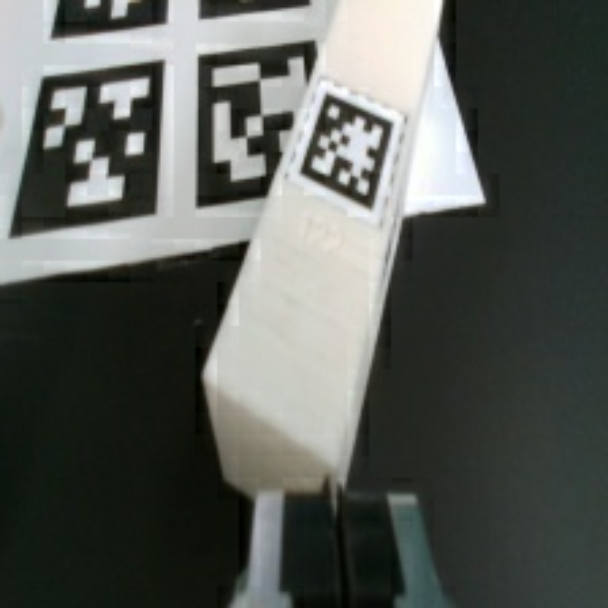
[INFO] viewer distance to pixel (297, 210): 10.6 cm
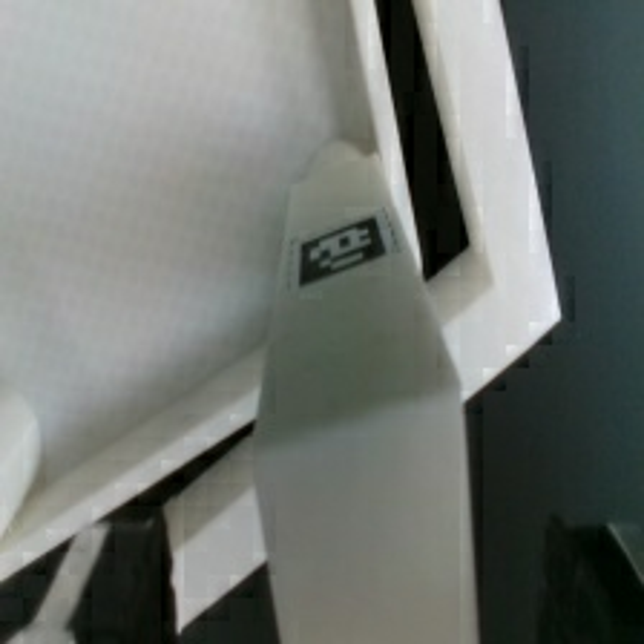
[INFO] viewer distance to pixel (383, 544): 7.0 cm
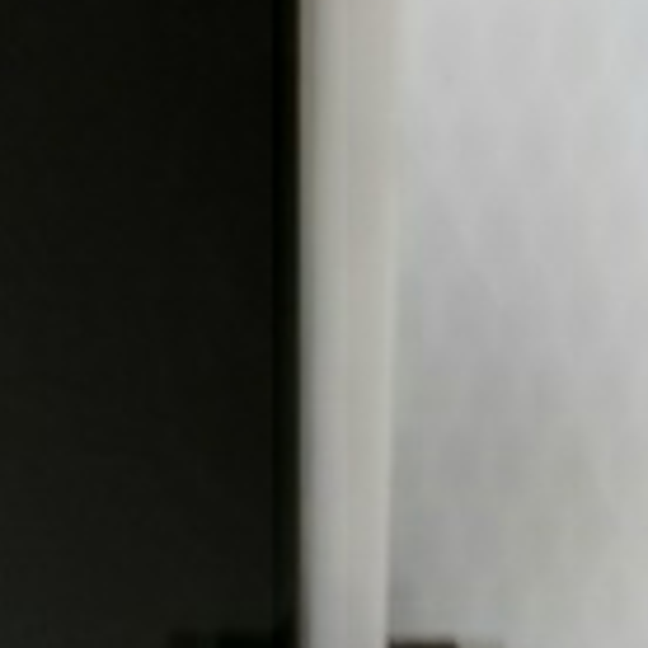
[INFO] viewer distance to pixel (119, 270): 9.0 cm
